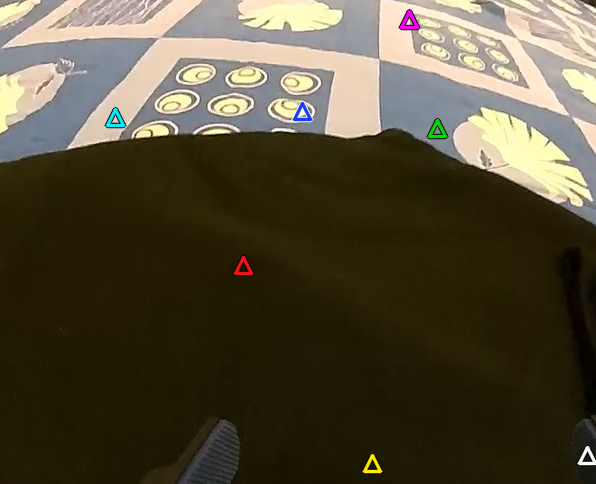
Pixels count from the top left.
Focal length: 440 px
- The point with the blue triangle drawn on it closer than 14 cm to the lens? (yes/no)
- no
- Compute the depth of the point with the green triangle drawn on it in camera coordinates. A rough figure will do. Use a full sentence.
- Judging by eye, the point with the green triangle drawn on it is 33 cm from the camera.
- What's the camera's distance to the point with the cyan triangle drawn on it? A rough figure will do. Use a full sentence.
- From the viewpoint of this photo, the point with the cyan triangle drawn on it is 30 cm away.
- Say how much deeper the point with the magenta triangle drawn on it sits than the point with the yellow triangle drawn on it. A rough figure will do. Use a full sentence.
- From the camera, the point with the magenta triangle drawn on it is more distant than the point with the yellow triangle drawn on it by 38 cm.
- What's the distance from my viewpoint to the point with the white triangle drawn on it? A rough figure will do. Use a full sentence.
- The camera sees the point with the white triangle drawn on it at a depth of 8 cm.
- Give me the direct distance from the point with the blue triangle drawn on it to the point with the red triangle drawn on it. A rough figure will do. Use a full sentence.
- In the real scene, the point with the blue triangle drawn on it and the point with the red triangle drawn on it are separated by 17 cm, point to point.
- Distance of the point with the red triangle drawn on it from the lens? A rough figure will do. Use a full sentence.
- The camera is separated from the point with the red triangle drawn on it by 19 cm.
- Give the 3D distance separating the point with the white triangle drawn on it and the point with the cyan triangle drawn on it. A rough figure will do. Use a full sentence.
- The real-world distance between the point with the white triangle drawn on it and the point with the cyan triangle drawn on it is approximately 34 cm.
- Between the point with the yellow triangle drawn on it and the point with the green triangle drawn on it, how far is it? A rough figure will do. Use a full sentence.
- Straight-line distance, the point with the green triangle drawn on it to the point with the yellow triangle drawn on it: 27 cm.
